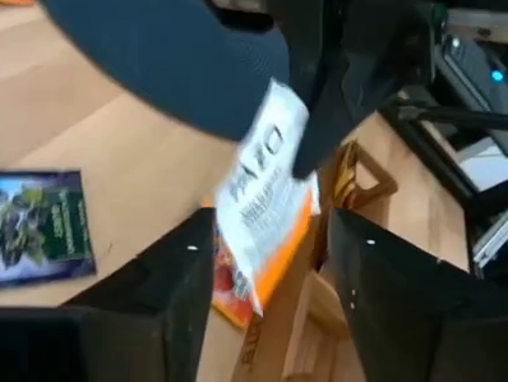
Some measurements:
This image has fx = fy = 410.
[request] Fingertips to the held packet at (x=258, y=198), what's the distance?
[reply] approx. 1.7 in
